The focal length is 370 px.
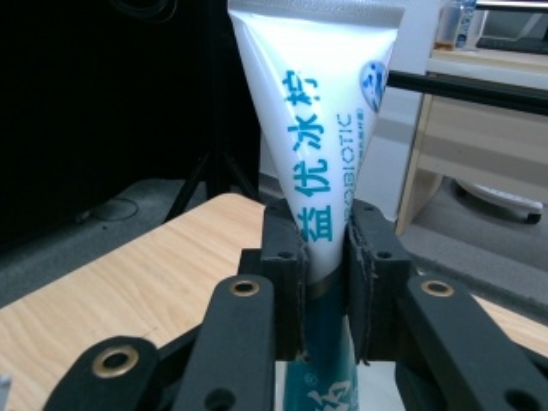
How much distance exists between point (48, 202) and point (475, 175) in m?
1.529

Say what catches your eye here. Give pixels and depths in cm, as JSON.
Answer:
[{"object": "tube", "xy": [319, 112], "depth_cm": 8.6}]

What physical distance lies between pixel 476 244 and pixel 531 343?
1.272 m

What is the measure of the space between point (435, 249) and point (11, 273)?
5.235ft

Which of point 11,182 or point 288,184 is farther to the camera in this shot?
point 11,182

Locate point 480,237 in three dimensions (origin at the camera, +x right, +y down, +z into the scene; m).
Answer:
(0.882, 0.135, 1.552)

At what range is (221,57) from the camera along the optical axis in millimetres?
1310

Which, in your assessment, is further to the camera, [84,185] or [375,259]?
[84,185]

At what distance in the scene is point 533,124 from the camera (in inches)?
43.49

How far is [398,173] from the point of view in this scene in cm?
142.2

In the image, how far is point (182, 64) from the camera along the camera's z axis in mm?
1505

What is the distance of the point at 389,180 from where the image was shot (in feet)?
4.785

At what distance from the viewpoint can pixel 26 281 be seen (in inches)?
51.81

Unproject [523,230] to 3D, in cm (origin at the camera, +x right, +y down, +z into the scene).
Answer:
(110.5, 11.0, 160.0)

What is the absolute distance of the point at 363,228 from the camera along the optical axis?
89 mm

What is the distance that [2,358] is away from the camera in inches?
14.02

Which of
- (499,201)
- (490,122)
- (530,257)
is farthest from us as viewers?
(499,201)

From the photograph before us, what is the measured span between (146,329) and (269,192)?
1.427 metres
